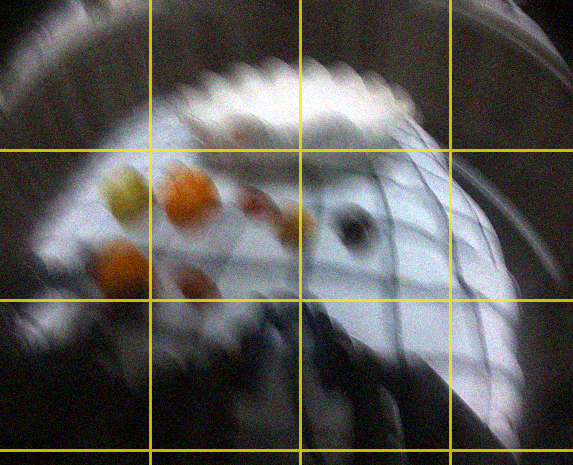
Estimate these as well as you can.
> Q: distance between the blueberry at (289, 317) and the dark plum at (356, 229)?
approximately 7.3 cm
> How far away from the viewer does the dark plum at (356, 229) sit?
approximately 14.4 cm
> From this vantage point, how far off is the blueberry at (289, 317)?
approximately 11.4 cm
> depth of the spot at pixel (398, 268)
approximately 14.3 cm
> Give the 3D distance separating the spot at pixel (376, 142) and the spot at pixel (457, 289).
approximately 13.3 cm
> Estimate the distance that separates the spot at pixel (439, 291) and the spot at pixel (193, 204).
approximately 18.9 cm
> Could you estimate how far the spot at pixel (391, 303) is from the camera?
approximately 12.9 cm
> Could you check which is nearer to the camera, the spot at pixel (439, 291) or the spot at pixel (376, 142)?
the spot at pixel (439, 291)
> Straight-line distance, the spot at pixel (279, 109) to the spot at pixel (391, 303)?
approximately 31.4 cm
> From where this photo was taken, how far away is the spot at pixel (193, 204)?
approximately 15.2 cm
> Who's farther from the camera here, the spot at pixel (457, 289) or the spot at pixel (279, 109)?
the spot at pixel (279, 109)
